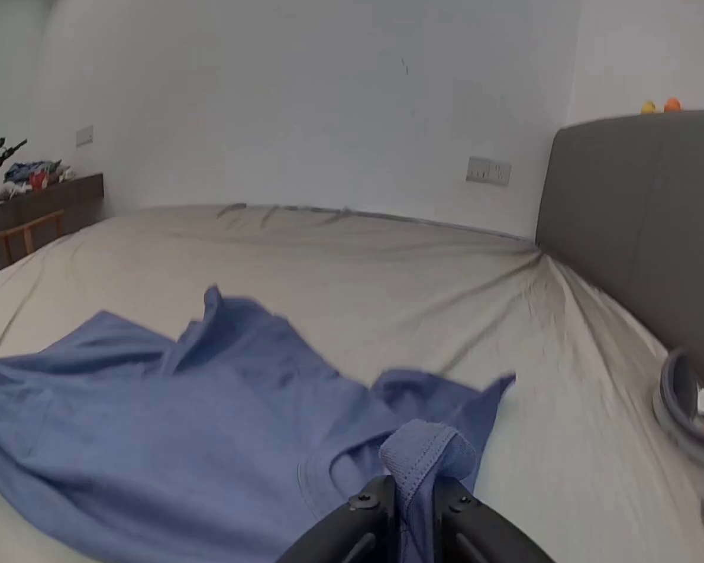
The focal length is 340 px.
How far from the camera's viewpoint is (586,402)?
31.3 centimetres

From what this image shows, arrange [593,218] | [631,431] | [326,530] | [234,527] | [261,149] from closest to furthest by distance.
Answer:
[326,530], [234,527], [631,431], [593,218], [261,149]

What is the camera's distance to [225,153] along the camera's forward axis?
1.422 metres

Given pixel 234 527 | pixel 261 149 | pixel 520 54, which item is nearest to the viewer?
pixel 234 527

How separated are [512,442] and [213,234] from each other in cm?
97.1

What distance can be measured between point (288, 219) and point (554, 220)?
0.942 meters

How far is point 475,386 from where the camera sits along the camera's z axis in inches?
13.80

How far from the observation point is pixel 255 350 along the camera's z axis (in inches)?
15.28

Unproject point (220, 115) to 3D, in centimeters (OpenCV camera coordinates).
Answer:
(-61.0, -75.9, 136.4)

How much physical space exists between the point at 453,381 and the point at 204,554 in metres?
0.288

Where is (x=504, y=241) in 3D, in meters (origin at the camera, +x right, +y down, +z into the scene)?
(0.548, -0.161, 1.143)

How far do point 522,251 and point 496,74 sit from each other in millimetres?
738

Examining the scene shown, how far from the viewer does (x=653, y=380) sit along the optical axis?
345 millimetres

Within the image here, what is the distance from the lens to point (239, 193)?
1474mm

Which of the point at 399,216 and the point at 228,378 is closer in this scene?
the point at 228,378

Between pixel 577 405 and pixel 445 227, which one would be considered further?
pixel 445 227

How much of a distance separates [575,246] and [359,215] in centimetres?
79.7

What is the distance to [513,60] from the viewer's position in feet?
3.507

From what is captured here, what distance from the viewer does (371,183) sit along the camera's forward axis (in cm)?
136.0

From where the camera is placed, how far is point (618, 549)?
14.1 cm

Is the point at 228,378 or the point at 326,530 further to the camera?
the point at 228,378

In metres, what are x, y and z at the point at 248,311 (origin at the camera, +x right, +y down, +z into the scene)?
(-0.141, 0.037, 0.446)

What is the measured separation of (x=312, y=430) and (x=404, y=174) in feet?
4.002
